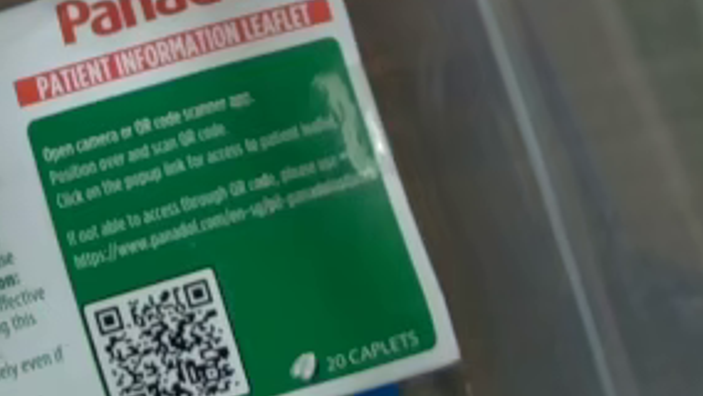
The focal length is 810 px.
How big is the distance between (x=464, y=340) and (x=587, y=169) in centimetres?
3.9

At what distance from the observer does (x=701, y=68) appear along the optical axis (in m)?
0.154

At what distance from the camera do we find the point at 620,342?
0.517 feet

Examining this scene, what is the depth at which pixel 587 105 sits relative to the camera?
0.502ft

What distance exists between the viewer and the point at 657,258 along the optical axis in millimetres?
157

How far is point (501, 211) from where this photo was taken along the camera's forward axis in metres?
0.153

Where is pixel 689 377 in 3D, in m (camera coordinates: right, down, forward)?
(0.061, 0.033, 0.159)

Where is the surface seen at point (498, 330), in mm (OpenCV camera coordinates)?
(26, 24, 155)

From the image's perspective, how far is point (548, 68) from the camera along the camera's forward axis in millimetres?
152

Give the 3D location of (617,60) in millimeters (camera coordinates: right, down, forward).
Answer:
(47, -25, 153)

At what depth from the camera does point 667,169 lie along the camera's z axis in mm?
155

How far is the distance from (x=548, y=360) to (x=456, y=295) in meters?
0.021

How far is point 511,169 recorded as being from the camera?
0.501 feet

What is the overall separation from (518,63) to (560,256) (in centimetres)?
3.6

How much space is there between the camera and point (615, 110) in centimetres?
15.4
